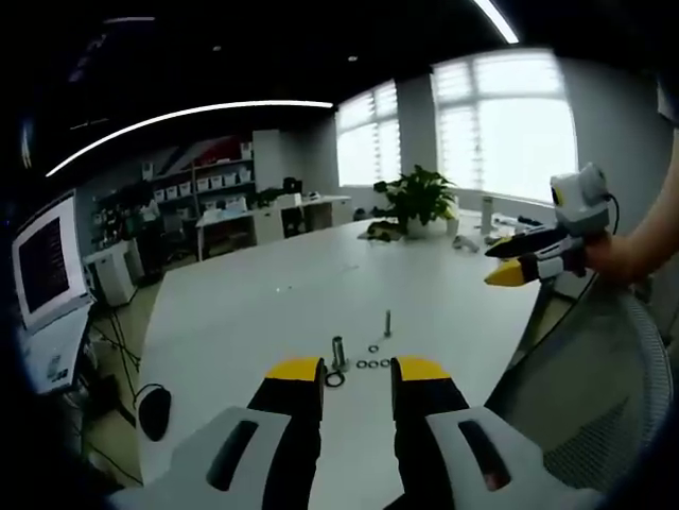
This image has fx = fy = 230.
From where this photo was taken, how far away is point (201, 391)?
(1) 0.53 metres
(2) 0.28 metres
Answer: (2) 0.28 metres
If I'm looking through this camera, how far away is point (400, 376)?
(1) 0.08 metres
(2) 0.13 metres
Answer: (1) 0.08 metres
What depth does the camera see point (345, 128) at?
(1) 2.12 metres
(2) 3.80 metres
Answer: (2) 3.80 metres
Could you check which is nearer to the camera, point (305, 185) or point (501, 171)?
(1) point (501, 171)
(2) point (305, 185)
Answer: (1) point (501, 171)
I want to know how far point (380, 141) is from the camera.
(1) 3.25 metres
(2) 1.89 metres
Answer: (1) 3.25 metres
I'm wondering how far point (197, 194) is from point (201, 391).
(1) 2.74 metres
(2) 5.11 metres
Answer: (2) 5.11 metres
